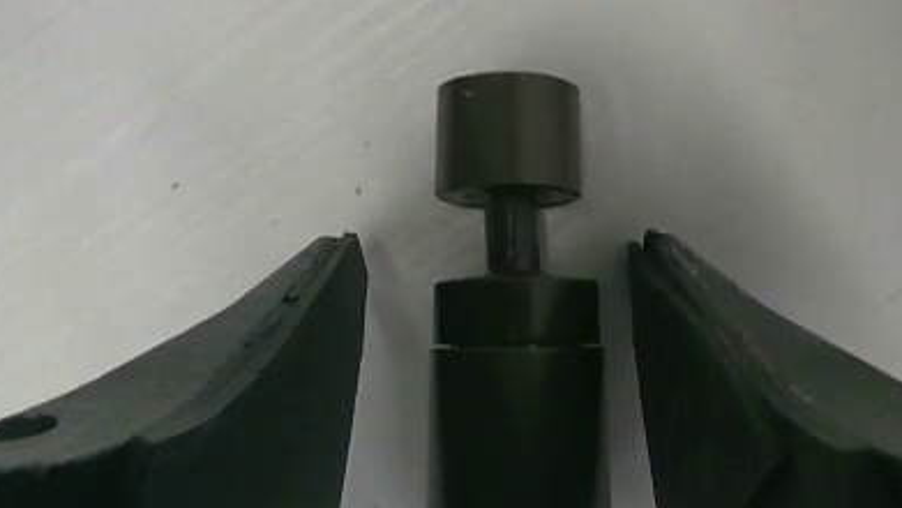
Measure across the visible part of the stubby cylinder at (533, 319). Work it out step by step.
Real size ≈ 2.4 cm
Opposite edges: (434, 319), (598, 319)
Apparent size = 598 − 434 = 164 px
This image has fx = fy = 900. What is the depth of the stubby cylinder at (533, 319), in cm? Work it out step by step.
Depth = focal length × real size / apparent size = 900 × 2.4 / 164 = 13.2 cm
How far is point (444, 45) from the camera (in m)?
0.162
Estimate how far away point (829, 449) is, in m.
0.065
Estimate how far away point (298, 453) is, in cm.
10.6
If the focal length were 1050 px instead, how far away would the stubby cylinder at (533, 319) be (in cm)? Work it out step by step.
Depth = focal length × real size / apparent size = 1050 × 2.4 / 164 = 15.4 cm
